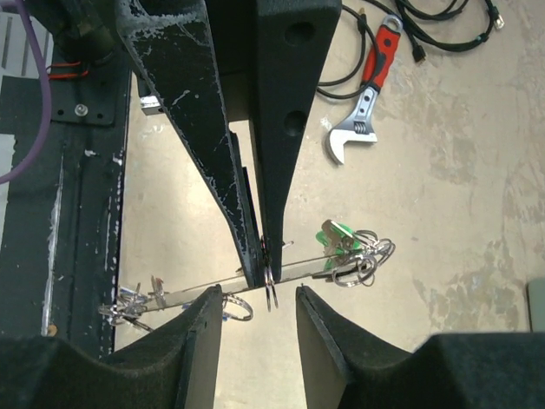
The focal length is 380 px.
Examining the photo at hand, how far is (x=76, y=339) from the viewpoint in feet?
1.222

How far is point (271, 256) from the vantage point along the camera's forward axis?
158mm

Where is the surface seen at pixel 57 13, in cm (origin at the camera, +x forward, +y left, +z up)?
(32.6, 18.9, 16.8)

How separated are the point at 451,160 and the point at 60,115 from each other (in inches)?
20.21

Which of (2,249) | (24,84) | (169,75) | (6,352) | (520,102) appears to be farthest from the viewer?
(520,102)

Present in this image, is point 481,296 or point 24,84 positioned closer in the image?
point 24,84

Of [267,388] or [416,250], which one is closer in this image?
[267,388]

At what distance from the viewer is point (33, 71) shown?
0.409 m

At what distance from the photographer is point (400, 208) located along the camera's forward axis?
51.0cm

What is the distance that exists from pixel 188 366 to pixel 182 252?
1.187ft

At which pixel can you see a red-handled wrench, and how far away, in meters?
[364, 101], 0.515 meters

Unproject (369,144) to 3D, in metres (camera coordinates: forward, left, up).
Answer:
(0.516, -0.131, 0.081)

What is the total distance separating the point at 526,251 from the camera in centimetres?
55.5

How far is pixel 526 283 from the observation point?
54.3cm

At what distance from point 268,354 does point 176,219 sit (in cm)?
18.6

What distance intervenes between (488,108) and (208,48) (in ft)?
2.020

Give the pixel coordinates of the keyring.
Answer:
[336,275]

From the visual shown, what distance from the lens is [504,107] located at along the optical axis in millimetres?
600

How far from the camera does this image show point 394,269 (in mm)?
489
